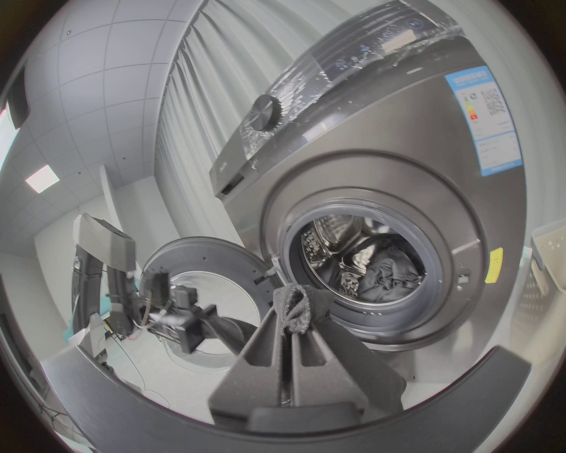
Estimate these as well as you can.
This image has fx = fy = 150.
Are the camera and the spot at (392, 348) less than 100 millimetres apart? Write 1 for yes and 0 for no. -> 0
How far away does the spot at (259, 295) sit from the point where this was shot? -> 387 millimetres or so.
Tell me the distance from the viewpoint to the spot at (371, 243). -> Its depth is about 519 millimetres.
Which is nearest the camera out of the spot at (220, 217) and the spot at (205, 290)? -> It's the spot at (205, 290).
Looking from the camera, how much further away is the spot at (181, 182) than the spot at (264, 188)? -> It's 1735 millimetres deeper.
